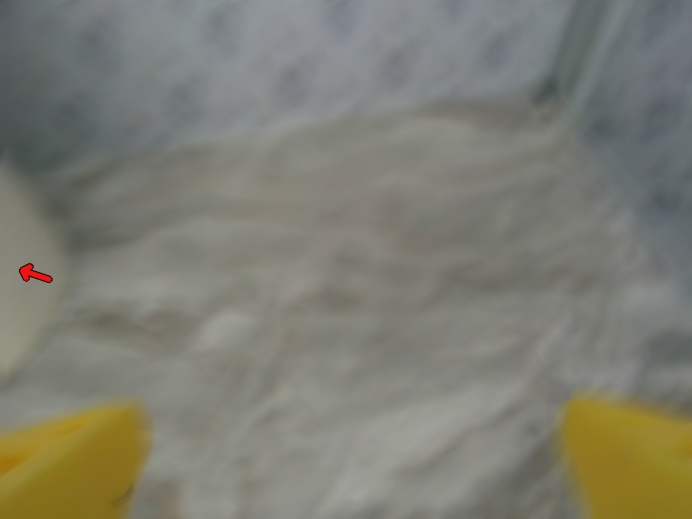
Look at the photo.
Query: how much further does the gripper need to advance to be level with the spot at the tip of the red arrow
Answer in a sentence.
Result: The spot at the tip of the red arrow lies ahead of the gripper tips, along the gripper axis, by 20.3 cm.
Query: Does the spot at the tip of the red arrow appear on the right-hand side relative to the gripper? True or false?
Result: False.
